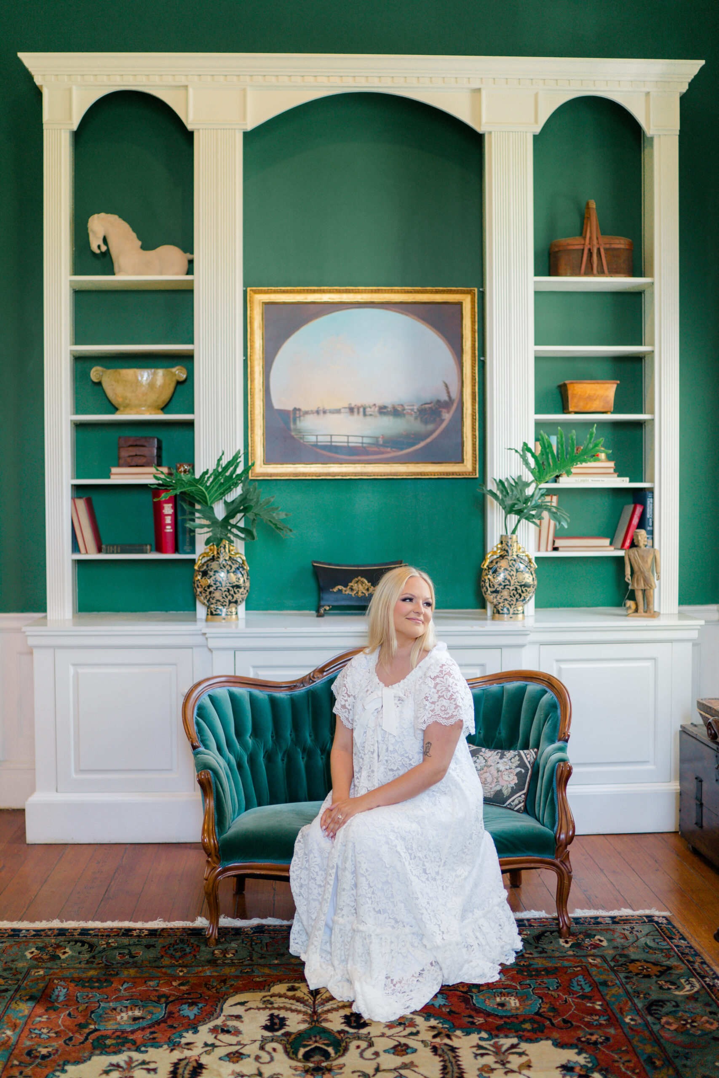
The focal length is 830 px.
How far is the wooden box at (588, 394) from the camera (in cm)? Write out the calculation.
Edges: (558, 385), (618, 385)
Actual span: about 29.5 cm
Apparent span = 618 - 558 = 60 px
Distance from the camera = focal length * actual span / apparent span = 830 * 29.5 / 60 = 408.1 cm
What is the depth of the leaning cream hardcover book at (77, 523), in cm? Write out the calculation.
Edges: (71, 498), (84, 553)
Actual span: about 27.7 cm
Apparent span = sqrt((84 - 71)^2 + (553 - 498)^2) = 57 px
Distance from the camera = focal length * actual span / apparent span = 830 * 27.7 / 57 = 403.4 cm
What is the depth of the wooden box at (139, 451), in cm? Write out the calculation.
Edges: (118, 451), (161, 451)
Actual span: about 21.5 cm
Apparent span = 161 - 118 = 43 px
Distance from the camera = focal length * actual span / apparent span = 830 * 21.5 / 43 = 415.0 cm
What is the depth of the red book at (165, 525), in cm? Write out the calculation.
Edges: (162, 490), (164, 553)
Actual span: about 30.7 cm
Apparent span = sqrt((164 - 162)^2 + (553 - 490)^2) = 63 px
Distance from the camera = focal length * actual span / apparent span = 830 * 30.7 / 63 = 404.5 cm
